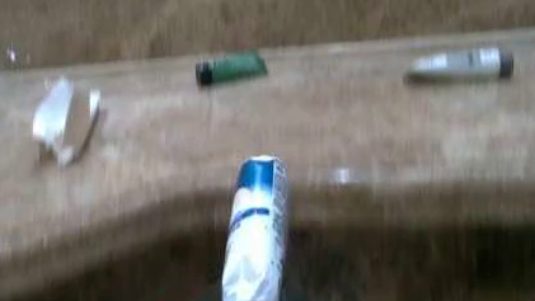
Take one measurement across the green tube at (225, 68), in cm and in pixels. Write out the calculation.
Physical size ≈ 9.8 cm
Edge pixels: (196, 74), (264, 61)
Size in the image = √((264 − 196)² + (74 − 61)²) = 69 px
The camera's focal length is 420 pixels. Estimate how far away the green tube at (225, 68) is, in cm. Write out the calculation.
Distance = focal length × physical size / size in the image = 420 × 9.8 / 69 = 59.7 cm
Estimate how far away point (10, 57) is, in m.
0.771
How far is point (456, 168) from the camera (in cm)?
31.9
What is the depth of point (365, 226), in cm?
34.0
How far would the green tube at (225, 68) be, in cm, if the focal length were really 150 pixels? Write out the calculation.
Distance = focal length × physical size / size in the image = 150 × 9.8 / 69 = 21.3 cm
